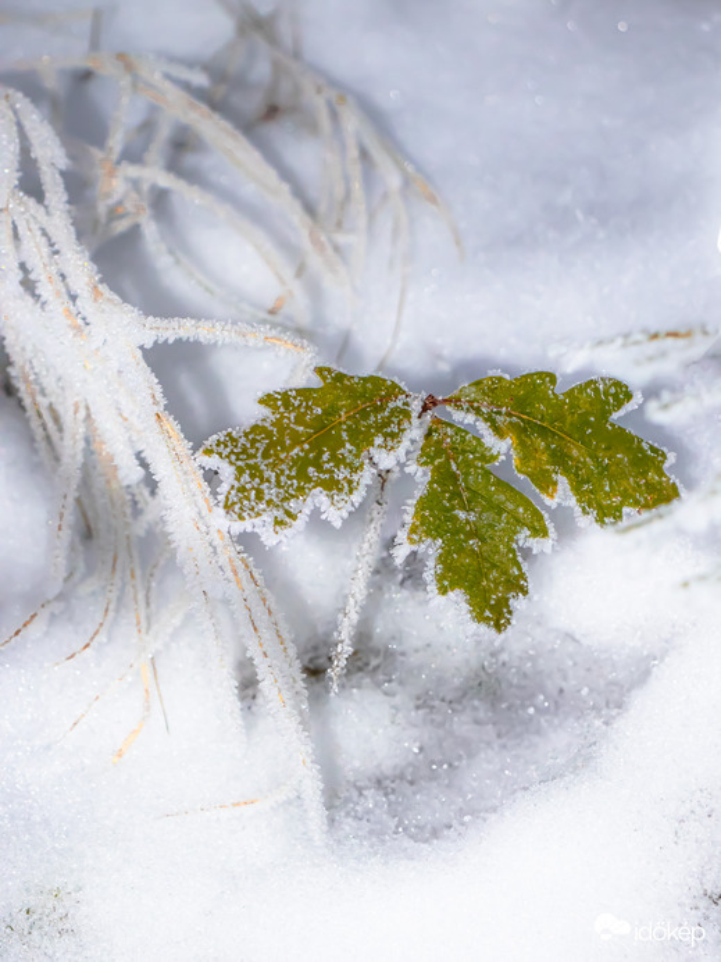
Question: Give the depth of the green oak leaf located at (571, 441) relative to the camera. Give it in centimeters. No need to be exact.
Answer: 19

Question: Say whether the frozen plant stem located at (360, 580) is located less than 40 centimeters from the camera that shot this.
Answer: Yes

Question: What's the length of the vector from the frozen plant stem located at (360, 580) to the green oak leaf located at (571, 441), in centimeters? No need to be exact.
Answer: 5

Question: Is the spot at pixel (107, 93) less than 40 centimeters out from the lens?
Answer: Yes

Question: From this vantage point, how far off is the spot at pixel (709, 676), in centimeters? No need to be exact.
Answer: 20

Question: what depth is the spot at pixel (634, 134) at
Give it in centimeters. No need to be exact.
Answer: 21

